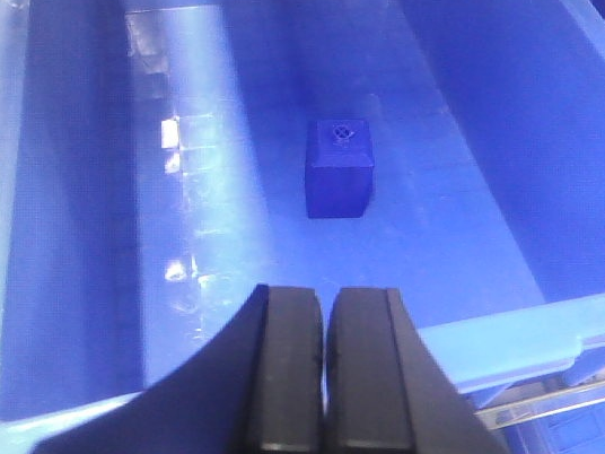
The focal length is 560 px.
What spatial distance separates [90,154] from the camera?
0.392 metres

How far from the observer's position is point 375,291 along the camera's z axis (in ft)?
0.384

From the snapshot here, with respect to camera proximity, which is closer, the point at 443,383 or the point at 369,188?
the point at 443,383

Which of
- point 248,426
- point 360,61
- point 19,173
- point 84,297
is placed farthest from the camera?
point 360,61

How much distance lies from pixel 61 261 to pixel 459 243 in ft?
0.921

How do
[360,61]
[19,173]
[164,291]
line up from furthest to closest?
1. [360,61]
2. [164,291]
3. [19,173]

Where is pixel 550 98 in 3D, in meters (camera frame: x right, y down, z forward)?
(0.164, -0.085, 0.366)

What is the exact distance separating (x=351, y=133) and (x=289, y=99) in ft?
0.471

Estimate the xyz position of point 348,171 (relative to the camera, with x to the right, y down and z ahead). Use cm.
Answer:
(3.2, -3.9, 38.6)

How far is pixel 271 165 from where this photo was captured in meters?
0.468

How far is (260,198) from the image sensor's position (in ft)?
1.473

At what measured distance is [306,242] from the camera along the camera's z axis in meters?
0.428

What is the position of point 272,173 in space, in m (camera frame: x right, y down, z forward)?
(-0.025, -0.045, 0.464)

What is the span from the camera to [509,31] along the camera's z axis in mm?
399

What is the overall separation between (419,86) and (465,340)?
35.6 cm

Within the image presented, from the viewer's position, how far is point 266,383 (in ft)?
0.291

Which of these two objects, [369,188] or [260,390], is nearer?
[260,390]

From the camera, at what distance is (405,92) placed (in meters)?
0.522

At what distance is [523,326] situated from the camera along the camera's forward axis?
0.227 meters

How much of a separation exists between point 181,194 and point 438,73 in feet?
0.876

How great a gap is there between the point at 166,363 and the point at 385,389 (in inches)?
12.34

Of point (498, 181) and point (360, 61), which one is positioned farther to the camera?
point (360, 61)

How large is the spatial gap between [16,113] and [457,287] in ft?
0.998
